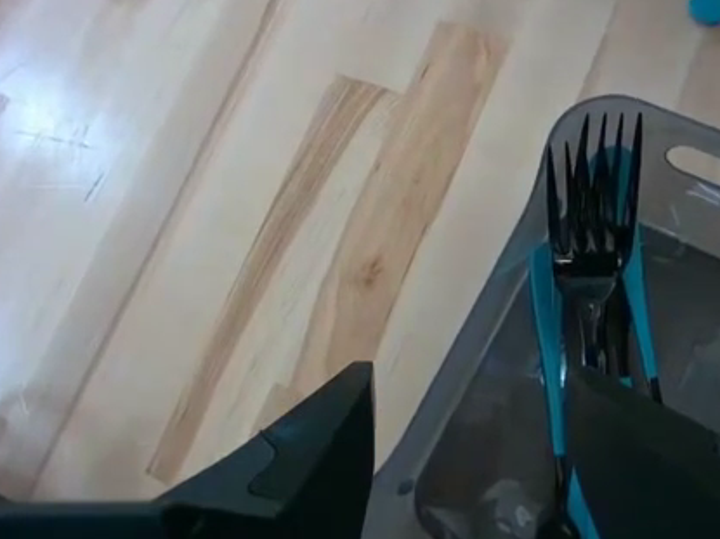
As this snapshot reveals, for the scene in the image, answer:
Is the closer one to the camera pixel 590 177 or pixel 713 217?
pixel 590 177

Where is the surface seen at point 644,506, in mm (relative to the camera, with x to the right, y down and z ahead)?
(38, 32, 70)

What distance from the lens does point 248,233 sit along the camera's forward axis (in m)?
0.311

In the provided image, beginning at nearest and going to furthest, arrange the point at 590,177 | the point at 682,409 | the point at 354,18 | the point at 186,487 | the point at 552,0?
the point at 186,487
the point at 590,177
the point at 682,409
the point at 552,0
the point at 354,18

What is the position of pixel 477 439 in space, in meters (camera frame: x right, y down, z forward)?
(0.055, 0.079, 0.254)

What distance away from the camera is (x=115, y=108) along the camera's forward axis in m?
0.354

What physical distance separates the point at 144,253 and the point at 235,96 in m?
0.103

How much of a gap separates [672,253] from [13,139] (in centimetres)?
38.3

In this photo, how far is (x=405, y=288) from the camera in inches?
11.06

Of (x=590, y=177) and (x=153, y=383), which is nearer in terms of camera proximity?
(x=590, y=177)

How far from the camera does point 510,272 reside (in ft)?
0.880

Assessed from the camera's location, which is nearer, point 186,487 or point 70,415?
point 186,487

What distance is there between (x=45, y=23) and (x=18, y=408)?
0.792ft

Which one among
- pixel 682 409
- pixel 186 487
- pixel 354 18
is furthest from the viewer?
pixel 354 18

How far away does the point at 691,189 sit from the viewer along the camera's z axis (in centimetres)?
25.4

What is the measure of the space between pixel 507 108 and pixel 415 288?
4.18 inches

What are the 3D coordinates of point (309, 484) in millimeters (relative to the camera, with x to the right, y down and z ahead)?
(-5, 24, 63)

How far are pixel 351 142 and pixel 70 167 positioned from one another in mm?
172

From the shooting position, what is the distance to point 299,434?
2.95 inches

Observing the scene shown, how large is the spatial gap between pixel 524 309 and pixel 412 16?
17.6cm

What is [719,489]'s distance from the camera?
56mm

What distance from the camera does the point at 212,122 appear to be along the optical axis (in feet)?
1.095

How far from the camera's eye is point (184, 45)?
35.2 cm
